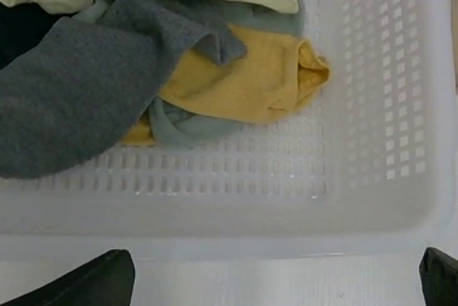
<question>In the camera image, with column numbers increasing leftward, does the grey sock near (62, 97) have a smaller or larger column number than the gripper?</question>
<answer>larger</answer>
<question>Tap the yellow sock near (243, 78) on its side farthest from the grey sock near (62, 97). Does it scoot right or left as the camera sees it?</question>
<answer>left</answer>
